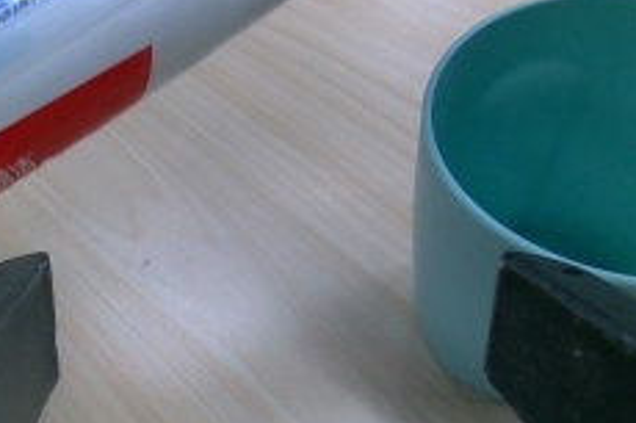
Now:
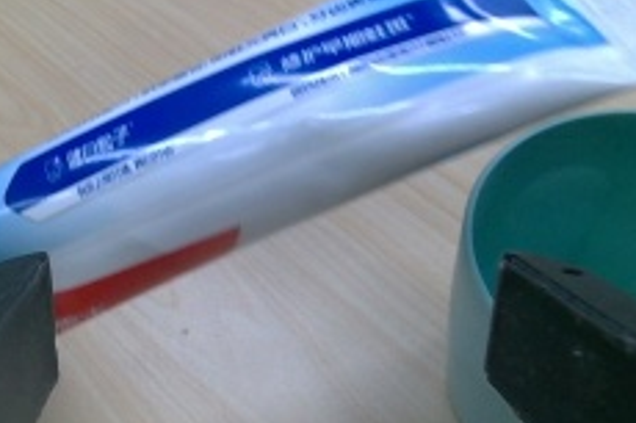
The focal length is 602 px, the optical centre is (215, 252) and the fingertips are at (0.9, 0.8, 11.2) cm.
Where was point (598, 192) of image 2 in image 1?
[570, 88]
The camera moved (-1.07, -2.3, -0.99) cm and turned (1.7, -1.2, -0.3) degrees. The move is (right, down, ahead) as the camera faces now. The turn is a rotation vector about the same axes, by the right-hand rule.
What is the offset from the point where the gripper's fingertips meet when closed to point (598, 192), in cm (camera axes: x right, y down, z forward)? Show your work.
Match in image 1: (570, 88)
Lens distortion: small
With the camera's turn undone = (570, 88) rotated by (-1.7, 1.2, 0.3) degrees = (585, 107)
Disparity in y = 107 − 192 = -85 px
Pixels from centre = 107 − 252 = -145 px
Depth = (focal length × move down − pixels from centre × move ahead) / disparity = (602 × (-2.3) − (-145) × (-0.99)) / (-85) = (-1384.6 − 143.55) / (-85) = -1528.15 / (-85) = 18.0 cm
Right of the camera = (x − centre x) × depth / focal length = (598 − 215) × 18.0 / 602 = 11.5 cm
Down from the camera = (y − centre y) × depth / focal length = (192 − 252) × 18.0 / 602 = -1.8 cm
From the fingertips = (right, down, depth) − fingertips = (11.5, -1.8, 18.0) − (0.9, 0.8, 11.2) = (10.6, -2.6, 6.8) cm
Between the fingers? no
